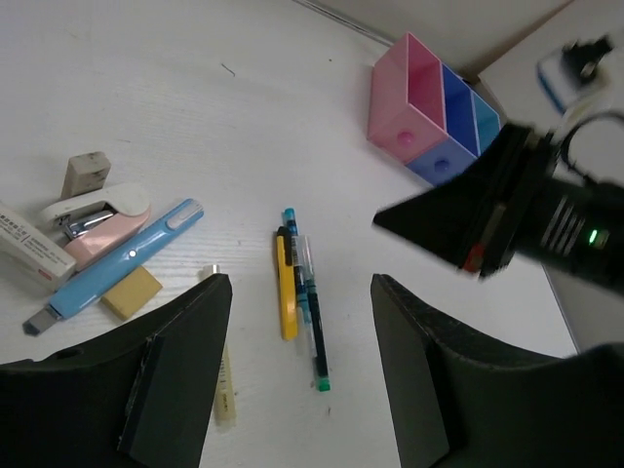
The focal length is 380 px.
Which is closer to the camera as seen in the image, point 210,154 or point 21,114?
point 21,114

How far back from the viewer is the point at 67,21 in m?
0.313

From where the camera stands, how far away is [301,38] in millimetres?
506

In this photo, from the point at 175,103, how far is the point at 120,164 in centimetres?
8.7

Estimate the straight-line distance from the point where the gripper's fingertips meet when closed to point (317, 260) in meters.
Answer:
0.229

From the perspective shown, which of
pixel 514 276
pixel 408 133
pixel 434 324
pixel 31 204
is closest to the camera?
pixel 434 324

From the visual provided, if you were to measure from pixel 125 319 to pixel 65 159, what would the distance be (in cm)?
12.5

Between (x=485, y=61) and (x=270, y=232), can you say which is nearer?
(x=270, y=232)

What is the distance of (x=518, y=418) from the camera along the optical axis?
49 mm

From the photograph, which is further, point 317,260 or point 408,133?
point 408,133

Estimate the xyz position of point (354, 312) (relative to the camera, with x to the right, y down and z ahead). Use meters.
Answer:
(0.040, 0.073, 0.381)

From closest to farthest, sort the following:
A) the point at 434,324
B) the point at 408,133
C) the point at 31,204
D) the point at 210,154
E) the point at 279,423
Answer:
the point at 434,324, the point at 31,204, the point at 279,423, the point at 210,154, the point at 408,133

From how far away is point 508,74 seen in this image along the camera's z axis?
78.7 cm

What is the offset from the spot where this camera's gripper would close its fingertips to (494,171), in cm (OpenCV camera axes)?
(12.2, -6.0, 9.6)

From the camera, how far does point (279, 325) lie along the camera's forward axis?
32.5cm

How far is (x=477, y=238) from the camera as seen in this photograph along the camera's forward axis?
24.2cm

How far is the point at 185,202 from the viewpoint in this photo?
11.96 inches

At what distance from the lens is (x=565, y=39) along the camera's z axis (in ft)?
2.341

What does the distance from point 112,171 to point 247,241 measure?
0.391 ft

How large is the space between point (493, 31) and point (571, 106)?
637 millimetres

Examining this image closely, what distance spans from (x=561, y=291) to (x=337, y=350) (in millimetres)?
595

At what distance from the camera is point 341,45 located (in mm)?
561

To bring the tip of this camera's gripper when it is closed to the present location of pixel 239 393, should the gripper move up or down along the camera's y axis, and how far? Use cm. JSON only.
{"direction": "down", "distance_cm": 9.9}

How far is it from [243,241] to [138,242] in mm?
90

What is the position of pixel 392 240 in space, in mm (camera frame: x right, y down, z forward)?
(94, 1, 461)

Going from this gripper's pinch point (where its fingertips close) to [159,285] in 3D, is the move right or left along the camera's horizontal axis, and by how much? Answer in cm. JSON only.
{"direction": "left", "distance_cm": 10.4}

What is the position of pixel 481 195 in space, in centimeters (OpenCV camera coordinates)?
(11.2, -3.0, 25.5)
